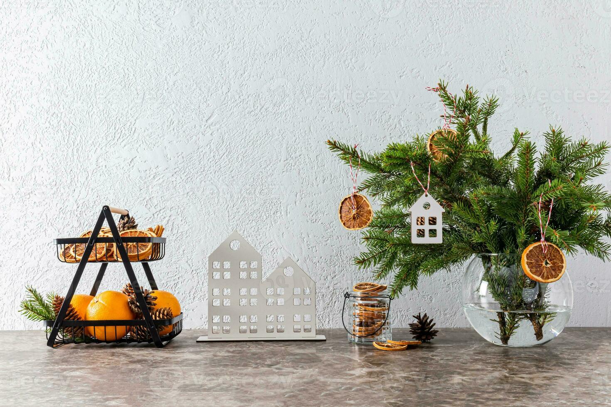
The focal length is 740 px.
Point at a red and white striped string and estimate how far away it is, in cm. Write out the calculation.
Pixel: (541, 221)
Endpoints: (543, 252), (548, 179)
Size in pixels = √((548 − 543)² + (252 − 179)²) = 73 px
Physical size ≈ 10.7 cm
Depth = focal length × physical size / size in pixels = 740 × 10.7 / 73 = 108.5 cm
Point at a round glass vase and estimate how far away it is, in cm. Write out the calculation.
Pixel: (513, 302)
Endpoints: (463, 280), (565, 324)
Size in pixels = √((565 − 463)² + (324 − 280)²) = 111 px
Physical size ≈ 17.5 cm
Depth = focal length × physical size / size in pixels = 740 × 17.5 / 111 = 116.7 cm
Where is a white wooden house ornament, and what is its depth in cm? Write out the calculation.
Pixel: (257, 297)
Endpoints: (208, 273), (324, 338)
Size in pixels = √((324 − 208)² + (338 − 273)²) = 133 px
Physical size ≈ 22.9 cm
Depth = focal length × physical size / size in pixels = 740 × 22.9 / 133 = 127.4 cm
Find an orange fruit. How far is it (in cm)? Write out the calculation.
Pixel: (109, 312)
Endpoints: (102, 340), (115, 291)
Size in pixels = √((115 − 102)² + (340 − 291)²) = 51 px
Physical size ≈ 8.4 cm
Depth = focal length × physical size / size in pixels = 740 × 8.4 / 51 = 121.9 cm
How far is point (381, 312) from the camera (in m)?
1.24
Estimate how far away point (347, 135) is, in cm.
144.0
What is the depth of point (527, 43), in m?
1.46
